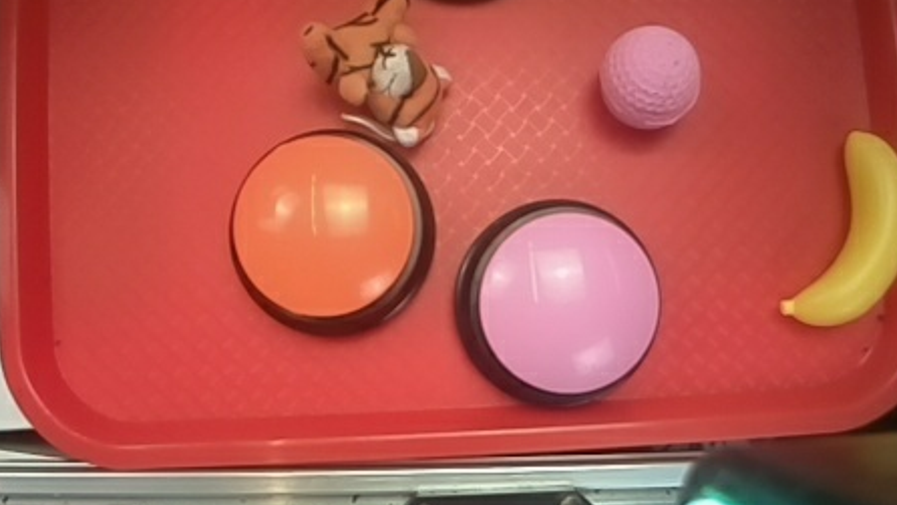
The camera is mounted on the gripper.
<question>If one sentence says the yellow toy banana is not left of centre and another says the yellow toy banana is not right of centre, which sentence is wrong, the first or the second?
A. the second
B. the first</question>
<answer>A. the second</answer>
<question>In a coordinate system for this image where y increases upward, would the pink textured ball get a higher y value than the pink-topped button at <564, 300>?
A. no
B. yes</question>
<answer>B. yes</answer>
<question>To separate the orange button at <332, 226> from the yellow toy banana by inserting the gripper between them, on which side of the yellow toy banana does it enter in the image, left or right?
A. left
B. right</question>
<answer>A. left</answer>
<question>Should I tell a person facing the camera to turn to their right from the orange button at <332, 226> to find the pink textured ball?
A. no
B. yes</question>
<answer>A. no</answer>
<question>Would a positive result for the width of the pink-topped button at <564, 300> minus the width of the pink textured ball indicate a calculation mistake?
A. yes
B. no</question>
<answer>B. no</answer>
